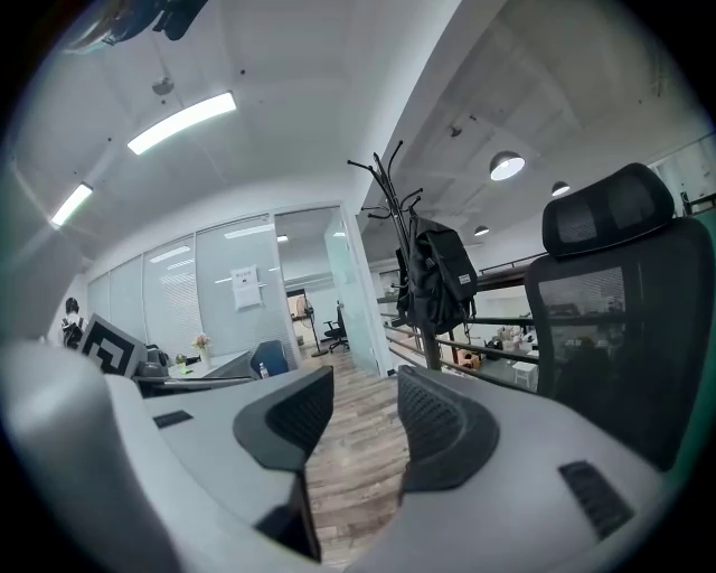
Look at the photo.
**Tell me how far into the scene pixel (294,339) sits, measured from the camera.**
181 centimetres

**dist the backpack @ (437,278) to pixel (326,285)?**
374 centimetres

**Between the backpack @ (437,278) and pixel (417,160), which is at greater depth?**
pixel (417,160)

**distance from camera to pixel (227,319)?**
165 centimetres

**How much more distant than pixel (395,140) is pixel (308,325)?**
293 centimetres

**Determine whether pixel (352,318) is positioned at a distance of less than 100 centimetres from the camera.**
no

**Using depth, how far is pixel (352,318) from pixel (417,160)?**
294 centimetres

